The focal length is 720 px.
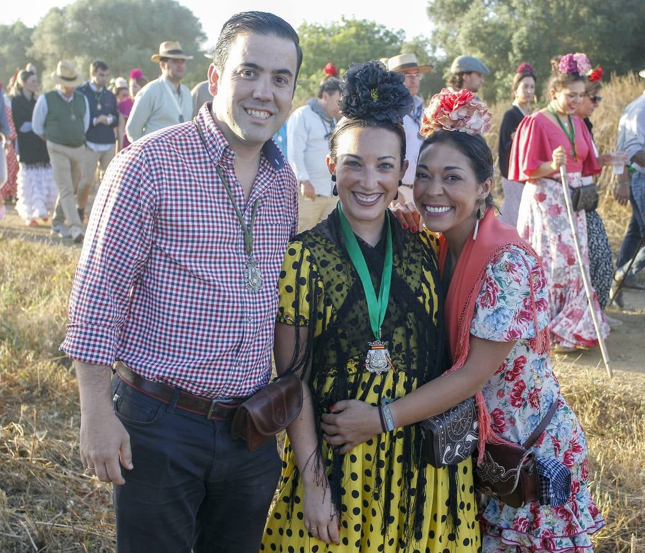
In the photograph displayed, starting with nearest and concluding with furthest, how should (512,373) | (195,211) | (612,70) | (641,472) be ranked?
(195,211)
(512,373)
(641,472)
(612,70)

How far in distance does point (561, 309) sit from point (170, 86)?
4447mm

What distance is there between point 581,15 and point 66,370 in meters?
20.0

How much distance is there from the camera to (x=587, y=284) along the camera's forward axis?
540 cm

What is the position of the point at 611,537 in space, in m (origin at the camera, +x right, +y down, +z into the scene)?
(1.24, 1.12, 3.11)

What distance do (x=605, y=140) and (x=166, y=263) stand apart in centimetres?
993

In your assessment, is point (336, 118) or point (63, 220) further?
point (63, 220)

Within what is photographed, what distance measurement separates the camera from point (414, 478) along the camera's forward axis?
7.59 feet

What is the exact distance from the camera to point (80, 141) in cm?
932

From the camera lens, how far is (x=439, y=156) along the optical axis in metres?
2.47

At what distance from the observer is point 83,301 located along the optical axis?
1.97 m

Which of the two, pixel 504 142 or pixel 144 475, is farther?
pixel 504 142

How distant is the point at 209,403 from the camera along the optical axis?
2.13 meters

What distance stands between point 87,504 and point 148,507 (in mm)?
1422

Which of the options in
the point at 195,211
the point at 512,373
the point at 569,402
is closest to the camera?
the point at 195,211

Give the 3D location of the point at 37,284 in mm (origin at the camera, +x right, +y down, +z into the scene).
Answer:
(-2601, 76, 6586)

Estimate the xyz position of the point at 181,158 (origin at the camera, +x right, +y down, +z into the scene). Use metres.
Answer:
(-0.41, -0.34, 2.10)

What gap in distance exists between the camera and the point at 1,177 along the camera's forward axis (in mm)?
4355

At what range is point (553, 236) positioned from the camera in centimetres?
559

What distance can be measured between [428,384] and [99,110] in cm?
861

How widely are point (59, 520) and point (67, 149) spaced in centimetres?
700

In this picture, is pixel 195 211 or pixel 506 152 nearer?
pixel 195 211

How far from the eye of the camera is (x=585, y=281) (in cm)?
539
